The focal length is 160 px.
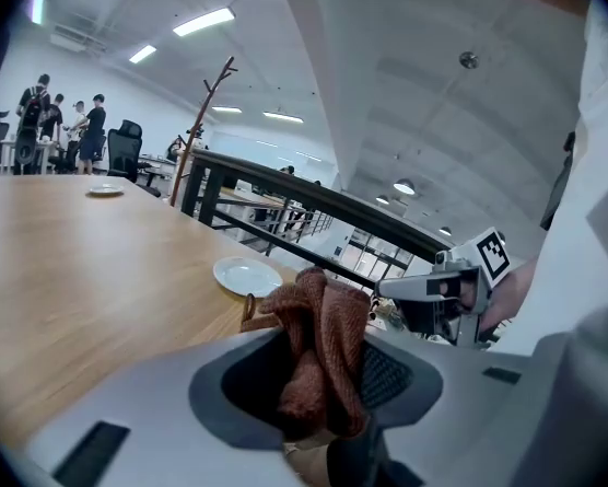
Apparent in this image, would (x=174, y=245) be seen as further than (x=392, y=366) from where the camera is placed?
Yes

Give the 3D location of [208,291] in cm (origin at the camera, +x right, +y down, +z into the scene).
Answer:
(-17.1, 8.5, 26.9)

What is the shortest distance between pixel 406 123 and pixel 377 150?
1.143 metres

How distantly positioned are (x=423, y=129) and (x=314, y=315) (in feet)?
13.986

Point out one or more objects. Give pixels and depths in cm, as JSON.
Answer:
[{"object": "rust-brown cloth", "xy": [320, 340], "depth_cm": 9.1}]

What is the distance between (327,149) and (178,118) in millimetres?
4266

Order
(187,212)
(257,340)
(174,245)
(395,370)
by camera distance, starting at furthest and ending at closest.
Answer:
(187,212), (174,245), (257,340), (395,370)

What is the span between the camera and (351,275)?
1.893 feet

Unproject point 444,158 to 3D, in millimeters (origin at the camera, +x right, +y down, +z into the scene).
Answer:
(3292, -2046, 2902)

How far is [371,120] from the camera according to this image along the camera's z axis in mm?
3016

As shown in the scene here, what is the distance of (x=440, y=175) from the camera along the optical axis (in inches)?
135.27

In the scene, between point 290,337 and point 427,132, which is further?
point 427,132

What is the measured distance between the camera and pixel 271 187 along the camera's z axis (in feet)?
1.854

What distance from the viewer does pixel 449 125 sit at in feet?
6.951

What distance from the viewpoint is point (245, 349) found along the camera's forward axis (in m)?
0.074

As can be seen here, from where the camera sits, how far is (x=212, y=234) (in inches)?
19.49

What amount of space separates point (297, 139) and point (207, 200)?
4.619m

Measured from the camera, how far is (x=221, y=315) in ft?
0.770
